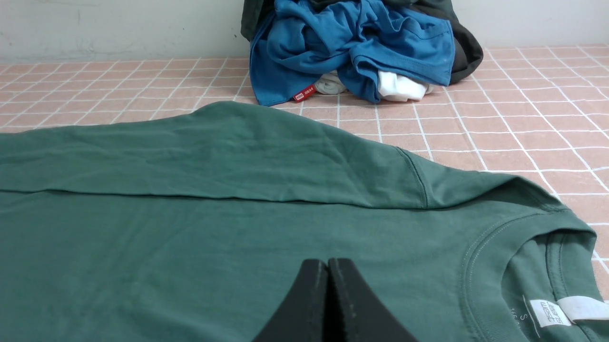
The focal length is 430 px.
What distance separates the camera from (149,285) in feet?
1.059

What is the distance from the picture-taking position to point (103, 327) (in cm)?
29.2

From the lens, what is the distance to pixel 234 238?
361 mm

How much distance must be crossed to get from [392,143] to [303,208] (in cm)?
14.7

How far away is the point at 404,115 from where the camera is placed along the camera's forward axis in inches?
21.07

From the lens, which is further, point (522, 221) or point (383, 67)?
point (383, 67)

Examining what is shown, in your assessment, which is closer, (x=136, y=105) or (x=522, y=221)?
(x=522, y=221)

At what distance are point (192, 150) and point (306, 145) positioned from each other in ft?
0.408

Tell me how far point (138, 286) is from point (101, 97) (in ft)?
1.361

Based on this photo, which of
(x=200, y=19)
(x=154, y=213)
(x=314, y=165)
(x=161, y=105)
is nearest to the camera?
(x=154, y=213)

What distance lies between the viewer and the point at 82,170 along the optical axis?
0.451m

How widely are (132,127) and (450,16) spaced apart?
0.450m

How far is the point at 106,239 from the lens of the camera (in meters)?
0.367

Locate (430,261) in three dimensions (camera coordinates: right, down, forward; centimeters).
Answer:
(8.9, 6.3, 32.8)

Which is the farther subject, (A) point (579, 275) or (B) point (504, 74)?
(B) point (504, 74)

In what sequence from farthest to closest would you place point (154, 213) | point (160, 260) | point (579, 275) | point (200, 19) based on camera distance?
point (200, 19), point (154, 213), point (160, 260), point (579, 275)

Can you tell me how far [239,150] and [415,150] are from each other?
189 mm

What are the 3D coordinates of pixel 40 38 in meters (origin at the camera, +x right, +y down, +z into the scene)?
(-0.491, -0.252, 0.777)

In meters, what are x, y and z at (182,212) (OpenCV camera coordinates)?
(-0.119, 0.030, 0.393)

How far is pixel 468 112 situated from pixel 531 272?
0.275 metres

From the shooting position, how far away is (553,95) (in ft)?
1.839

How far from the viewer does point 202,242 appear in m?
0.359

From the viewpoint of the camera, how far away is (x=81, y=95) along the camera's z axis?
64.4 centimetres
